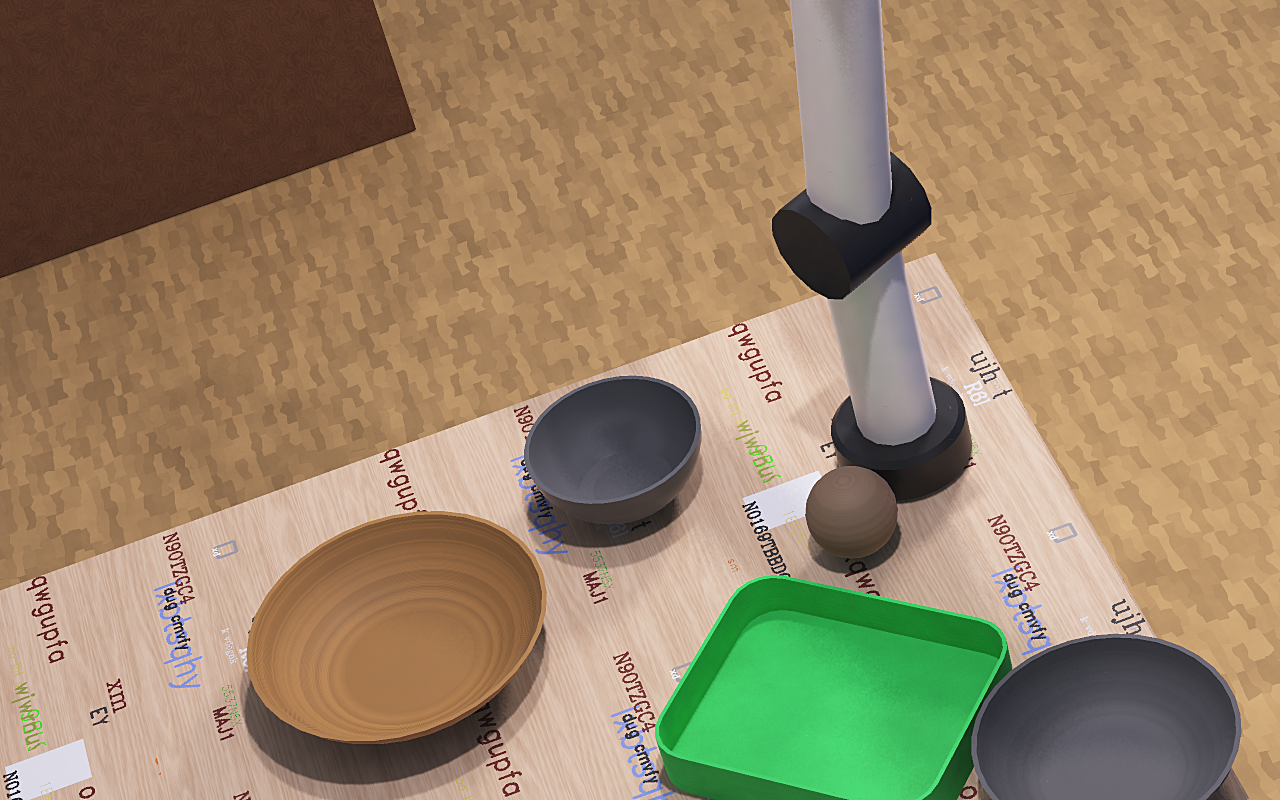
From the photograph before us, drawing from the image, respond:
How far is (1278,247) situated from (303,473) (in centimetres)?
99.9

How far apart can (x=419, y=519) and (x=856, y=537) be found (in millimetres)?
286

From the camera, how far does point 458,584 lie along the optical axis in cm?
224.7

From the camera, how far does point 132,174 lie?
3.892 metres

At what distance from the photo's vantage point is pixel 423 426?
11.829 feet

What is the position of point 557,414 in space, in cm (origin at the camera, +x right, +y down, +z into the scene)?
(-5.3, 0.9, 229.7)

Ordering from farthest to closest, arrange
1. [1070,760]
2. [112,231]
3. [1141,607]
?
[112,231], [1141,607], [1070,760]

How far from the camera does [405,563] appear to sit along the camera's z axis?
226.1 centimetres

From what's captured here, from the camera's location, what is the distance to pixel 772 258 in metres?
3.677

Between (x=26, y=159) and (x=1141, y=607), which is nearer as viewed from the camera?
(x=1141, y=607)

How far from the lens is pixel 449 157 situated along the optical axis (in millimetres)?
3916

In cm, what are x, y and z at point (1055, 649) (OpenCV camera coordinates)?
(24.1, 14.5, 206.5)

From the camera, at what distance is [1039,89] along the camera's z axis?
3.782m

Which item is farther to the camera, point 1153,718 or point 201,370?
point 201,370

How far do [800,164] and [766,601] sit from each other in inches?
64.88

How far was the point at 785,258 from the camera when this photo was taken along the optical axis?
2.138m

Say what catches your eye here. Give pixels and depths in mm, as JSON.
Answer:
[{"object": "bowl", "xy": [397, 627], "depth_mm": 2239}]

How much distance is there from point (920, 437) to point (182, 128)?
181.5 centimetres
